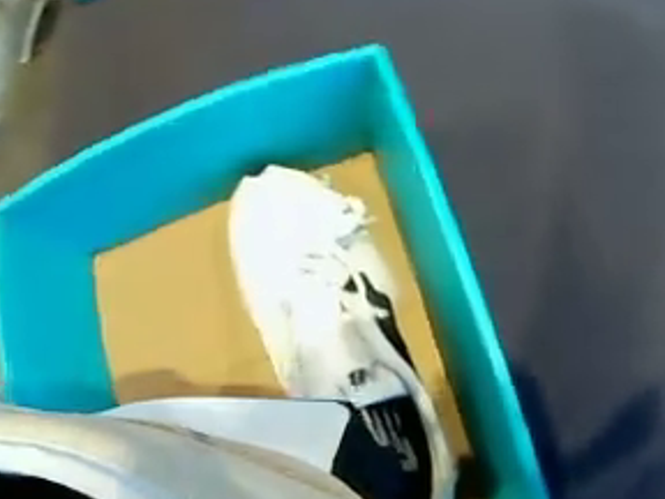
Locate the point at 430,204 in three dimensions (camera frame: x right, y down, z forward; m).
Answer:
(0.054, -0.026, 0.272)

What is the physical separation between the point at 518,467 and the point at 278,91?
0.901ft

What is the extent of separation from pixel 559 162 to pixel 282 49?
30.0cm

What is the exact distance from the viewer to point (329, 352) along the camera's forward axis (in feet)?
0.92

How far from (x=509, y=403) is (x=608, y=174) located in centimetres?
29.6

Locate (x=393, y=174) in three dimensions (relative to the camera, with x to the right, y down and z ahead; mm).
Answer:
(44, -57, 363)

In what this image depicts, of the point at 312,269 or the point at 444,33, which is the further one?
the point at 444,33

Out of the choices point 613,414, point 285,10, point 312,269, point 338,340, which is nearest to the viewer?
point 338,340

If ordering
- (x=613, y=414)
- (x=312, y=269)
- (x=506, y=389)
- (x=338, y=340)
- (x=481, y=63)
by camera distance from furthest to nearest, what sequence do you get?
(x=481, y=63) > (x=613, y=414) > (x=312, y=269) > (x=338, y=340) > (x=506, y=389)

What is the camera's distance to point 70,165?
0.996 ft

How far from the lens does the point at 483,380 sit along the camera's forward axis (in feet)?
0.86

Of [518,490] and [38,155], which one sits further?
[38,155]

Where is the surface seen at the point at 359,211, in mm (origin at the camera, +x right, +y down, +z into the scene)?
(18, -26, 336)

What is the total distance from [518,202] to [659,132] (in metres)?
0.20

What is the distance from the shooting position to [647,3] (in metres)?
0.49

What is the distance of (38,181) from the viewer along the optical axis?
0.994 feet

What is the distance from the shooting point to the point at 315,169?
0.43 m

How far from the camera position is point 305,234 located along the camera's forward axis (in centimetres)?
32.8

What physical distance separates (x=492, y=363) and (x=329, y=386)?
0.09 metres

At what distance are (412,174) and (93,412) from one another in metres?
0.30

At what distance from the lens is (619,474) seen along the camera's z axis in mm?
328

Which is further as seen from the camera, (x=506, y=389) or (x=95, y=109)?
(x=95, y=109)

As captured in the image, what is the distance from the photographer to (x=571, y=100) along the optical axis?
441 mm
